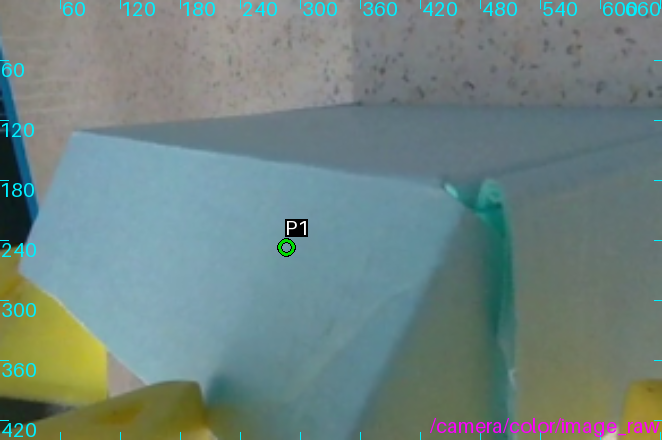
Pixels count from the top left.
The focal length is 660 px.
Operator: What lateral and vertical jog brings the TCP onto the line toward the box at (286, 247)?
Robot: 2 cm to the left and 2 cm up, roughly.
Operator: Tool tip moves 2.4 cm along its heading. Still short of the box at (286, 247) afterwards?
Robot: Nope.
